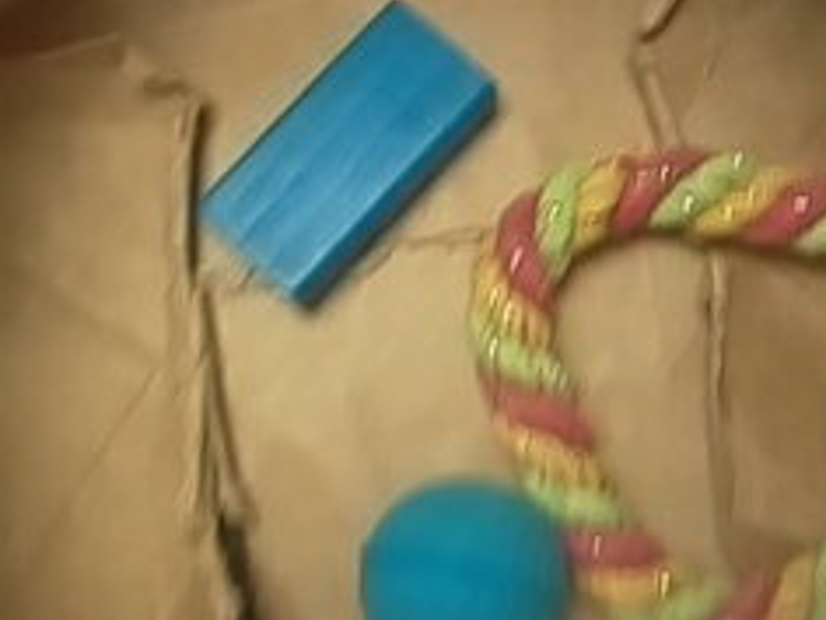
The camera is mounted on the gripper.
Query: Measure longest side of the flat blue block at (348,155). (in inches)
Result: Best guess, 2.4 in.
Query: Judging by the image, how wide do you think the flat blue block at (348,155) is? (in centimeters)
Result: 3.2 cm
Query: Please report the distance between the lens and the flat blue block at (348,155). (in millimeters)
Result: Close to 238 mm.
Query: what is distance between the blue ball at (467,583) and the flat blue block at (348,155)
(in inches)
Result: About 3.5 in.
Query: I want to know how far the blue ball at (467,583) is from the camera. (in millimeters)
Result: It's 213 mm away.
